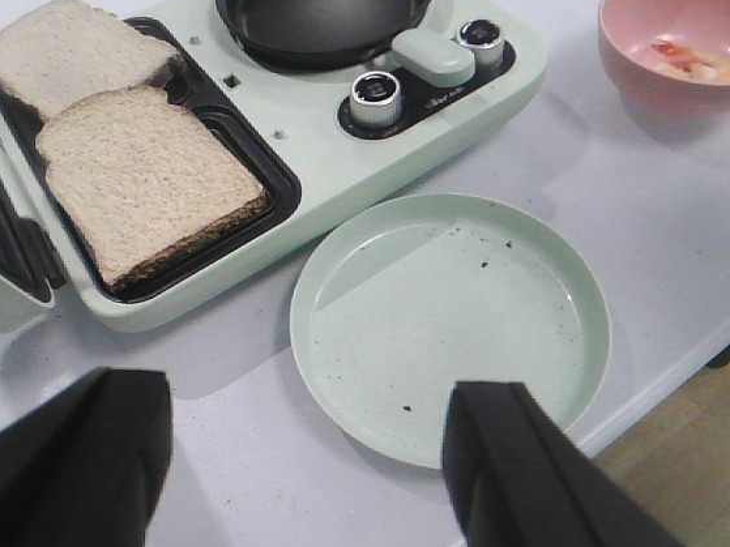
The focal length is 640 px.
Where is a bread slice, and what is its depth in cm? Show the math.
Location: (150, 187)
Opposite edges: (70, 216), (210, 133)
Span in pixels = √((210 - 70)² + (216 - 133)²) = 163 px
Actual span ≈ 10.1 cm
Depth = focal length · actual span / span in pixels = 640 · 10.1 / 163 = 39.7 cm
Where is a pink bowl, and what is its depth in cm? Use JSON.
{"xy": [639, 17], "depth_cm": 49.3}
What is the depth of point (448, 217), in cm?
43.5
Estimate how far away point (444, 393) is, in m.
0.371
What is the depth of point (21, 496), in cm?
7.7
